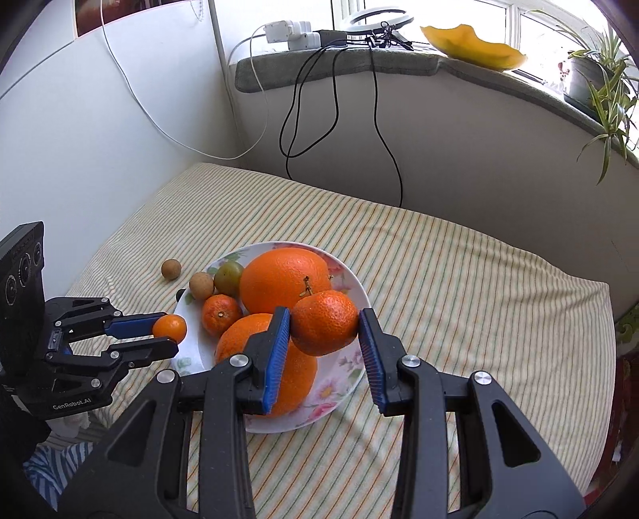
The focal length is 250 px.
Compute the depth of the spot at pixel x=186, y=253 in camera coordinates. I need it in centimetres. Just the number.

29.8

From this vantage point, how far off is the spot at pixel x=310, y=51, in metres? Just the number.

0.330

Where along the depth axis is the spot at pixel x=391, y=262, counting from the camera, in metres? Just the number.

0.256

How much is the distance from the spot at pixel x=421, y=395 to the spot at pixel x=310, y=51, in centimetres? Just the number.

48.6

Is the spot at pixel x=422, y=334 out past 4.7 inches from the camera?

Yep

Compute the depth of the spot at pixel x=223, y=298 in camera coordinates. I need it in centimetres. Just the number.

20.0

